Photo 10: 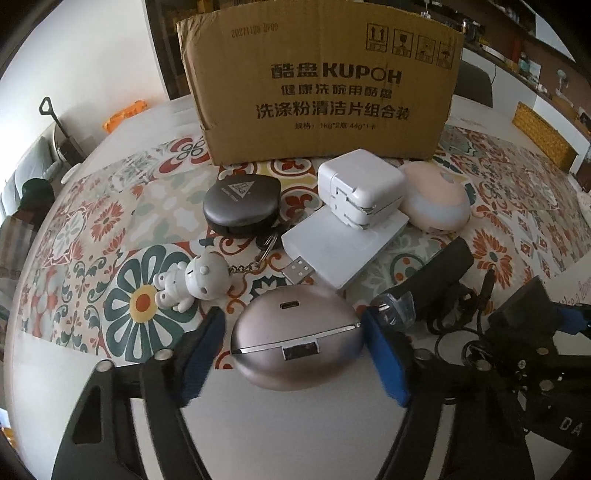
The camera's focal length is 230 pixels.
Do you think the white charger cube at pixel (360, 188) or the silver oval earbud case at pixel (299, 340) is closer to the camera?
The silver oval earbud case.

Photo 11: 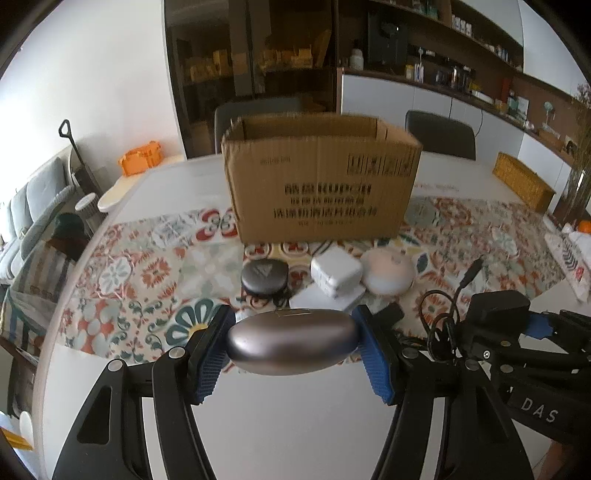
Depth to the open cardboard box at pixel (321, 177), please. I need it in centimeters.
About 23.7 centimetres.

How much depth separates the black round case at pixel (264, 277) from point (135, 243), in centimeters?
About 9.2 centimetres.

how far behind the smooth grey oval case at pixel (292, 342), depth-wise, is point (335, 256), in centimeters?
About 15.6 centimetres.

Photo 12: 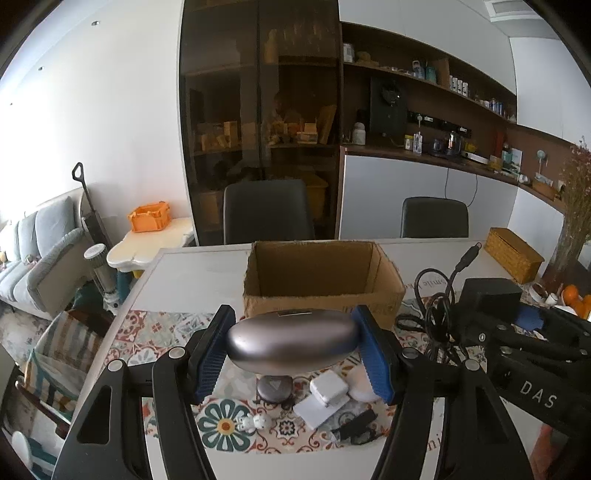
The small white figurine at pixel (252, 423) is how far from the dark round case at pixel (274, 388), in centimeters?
About 6.5 centimetres.

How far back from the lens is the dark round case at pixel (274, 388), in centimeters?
About 29.5 centimetres.

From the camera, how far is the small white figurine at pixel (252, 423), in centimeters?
About 25.0 centimetres.

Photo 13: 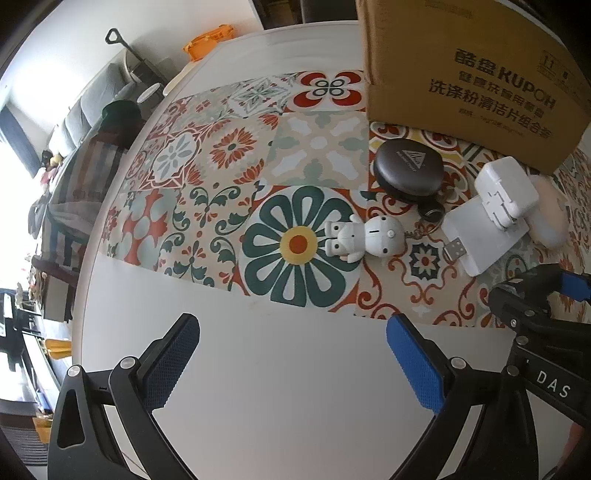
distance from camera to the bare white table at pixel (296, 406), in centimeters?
About 13.0 centimetres.

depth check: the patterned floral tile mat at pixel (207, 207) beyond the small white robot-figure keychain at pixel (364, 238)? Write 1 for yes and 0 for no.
1

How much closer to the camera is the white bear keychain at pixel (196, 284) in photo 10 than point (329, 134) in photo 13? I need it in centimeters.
7.7 centimetres.

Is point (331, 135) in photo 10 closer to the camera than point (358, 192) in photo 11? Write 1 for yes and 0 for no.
1

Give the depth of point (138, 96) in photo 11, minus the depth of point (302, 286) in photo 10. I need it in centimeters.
91.5 centimetres.

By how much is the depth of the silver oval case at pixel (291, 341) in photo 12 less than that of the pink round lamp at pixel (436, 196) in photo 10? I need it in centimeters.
4.5 centimetres.

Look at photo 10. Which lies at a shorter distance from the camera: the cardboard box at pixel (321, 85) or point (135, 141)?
The cardboard box at pixel (321, 85).

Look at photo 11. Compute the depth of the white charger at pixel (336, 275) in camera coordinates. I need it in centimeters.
About 22.5 centimetres.

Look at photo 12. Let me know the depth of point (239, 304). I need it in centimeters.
About 49.3 centimetres.

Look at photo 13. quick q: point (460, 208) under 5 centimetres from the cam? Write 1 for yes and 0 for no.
0

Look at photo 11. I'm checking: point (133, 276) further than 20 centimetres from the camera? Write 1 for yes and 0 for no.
1

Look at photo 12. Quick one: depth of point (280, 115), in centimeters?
About 103.8 centimetres.

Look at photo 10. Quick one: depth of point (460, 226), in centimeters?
About 13.5 centimetres.

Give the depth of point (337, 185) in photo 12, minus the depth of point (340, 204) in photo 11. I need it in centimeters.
91.1 centimetres.

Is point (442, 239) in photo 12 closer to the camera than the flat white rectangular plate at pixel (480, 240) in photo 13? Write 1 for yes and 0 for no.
0

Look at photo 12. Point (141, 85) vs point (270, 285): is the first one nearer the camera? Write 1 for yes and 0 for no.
0

